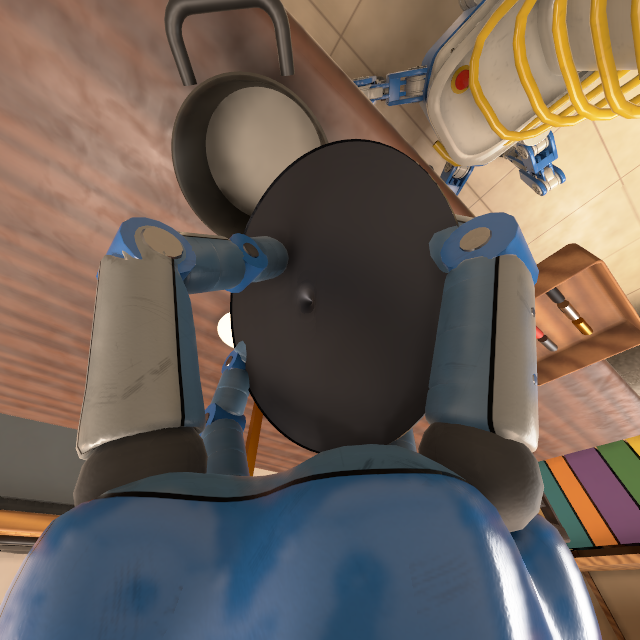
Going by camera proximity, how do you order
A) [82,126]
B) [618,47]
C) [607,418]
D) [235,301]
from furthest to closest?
[607,418] > [618,47] > [82,126] > [235,301]

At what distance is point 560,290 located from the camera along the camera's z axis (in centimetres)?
36.4

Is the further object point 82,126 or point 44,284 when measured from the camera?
point 44,284

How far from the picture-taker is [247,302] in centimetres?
14.5

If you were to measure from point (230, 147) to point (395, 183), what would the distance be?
226mm

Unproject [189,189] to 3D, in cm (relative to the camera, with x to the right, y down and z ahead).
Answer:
(-11.4, -11.4, 22.4)

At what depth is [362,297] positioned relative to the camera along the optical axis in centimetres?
9.3

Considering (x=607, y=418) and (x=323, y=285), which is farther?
(x=607, y=418)

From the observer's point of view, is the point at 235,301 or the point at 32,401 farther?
the point at 32,401

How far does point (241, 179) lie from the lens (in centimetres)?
26.2

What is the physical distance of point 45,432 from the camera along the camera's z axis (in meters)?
1.140

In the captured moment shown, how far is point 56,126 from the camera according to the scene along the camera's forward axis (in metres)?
0.236

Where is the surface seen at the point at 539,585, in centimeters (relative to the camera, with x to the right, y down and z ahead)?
(3.3, 3.9, 3.8)

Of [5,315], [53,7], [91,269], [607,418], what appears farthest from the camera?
[607,418]

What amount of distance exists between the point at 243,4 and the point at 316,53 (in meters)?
0.073

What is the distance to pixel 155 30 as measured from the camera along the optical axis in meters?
0.196

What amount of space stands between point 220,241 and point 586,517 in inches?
87.09

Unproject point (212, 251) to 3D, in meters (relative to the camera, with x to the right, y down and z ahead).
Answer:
(-0.032, -0.021, 0.077)

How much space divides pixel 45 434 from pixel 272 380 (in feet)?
5.343

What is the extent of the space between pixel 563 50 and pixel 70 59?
685 mm

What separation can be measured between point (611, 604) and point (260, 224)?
2895 mm

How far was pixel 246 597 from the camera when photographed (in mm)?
25

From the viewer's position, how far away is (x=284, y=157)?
249 millimetres
